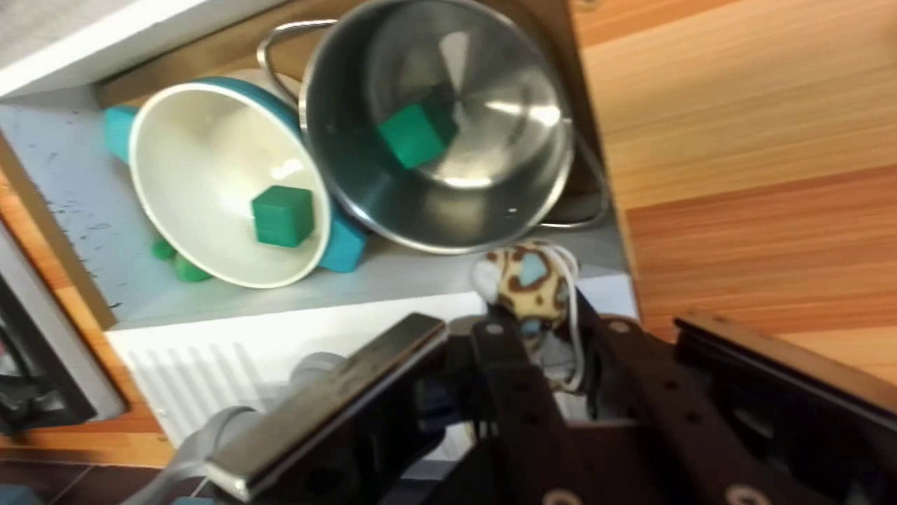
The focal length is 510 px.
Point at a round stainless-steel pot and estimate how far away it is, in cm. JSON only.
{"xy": [490, 62], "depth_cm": 26.2}
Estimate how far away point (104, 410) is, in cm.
34.7
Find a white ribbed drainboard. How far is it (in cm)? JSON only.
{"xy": [197, 371], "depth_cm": 32.2}
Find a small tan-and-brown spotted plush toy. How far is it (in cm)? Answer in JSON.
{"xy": [529, 281], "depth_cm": 14.6}
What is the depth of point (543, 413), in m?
0.089
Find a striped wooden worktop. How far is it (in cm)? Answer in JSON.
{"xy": [743, 141], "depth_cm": 17.1}
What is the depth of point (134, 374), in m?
0.340
